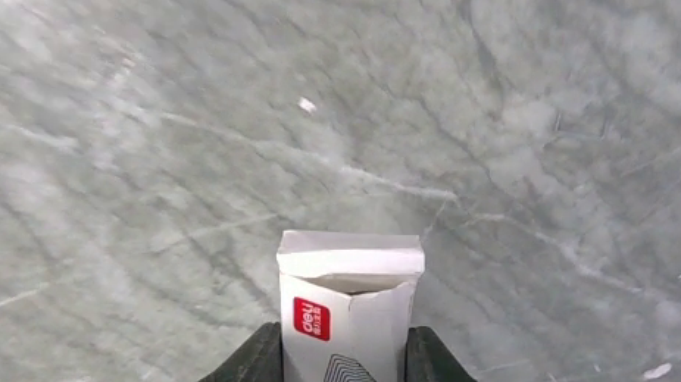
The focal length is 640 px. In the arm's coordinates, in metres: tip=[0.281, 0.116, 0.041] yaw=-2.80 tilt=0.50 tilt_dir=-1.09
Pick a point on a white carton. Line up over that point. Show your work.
White carton: at (350, 272)
Spot straight below the gripper: (348, 341)
Offset right in the image ≈ 0.003 m
Offset up in the image ≈ 0.024 m
Image right, in the arm's axes = (cos(yaw), sin(yaw)) = (cos(-2.80), sin(-2.80)) = (-0.942, -0.335)
Image up, in the arm's axes = (-sin(yaw), cos(yaw)) = (0.335, -0.942)
Move = offset right × image right + offset up × image up = 0.003 × (-0.942, -0.335) + 0.024 × (0.335, -0.942) = (0.005, -0.024) m
New position = tip + move = (0.281, 0.116) + (0.005, -0.024) = (0.286, 0.092) m
Length of the move = √(0.005² + (-0.024)²) = 0.025 m
Already lined up (within 0.02 m)? 0.025 ≥ 0.02, so no
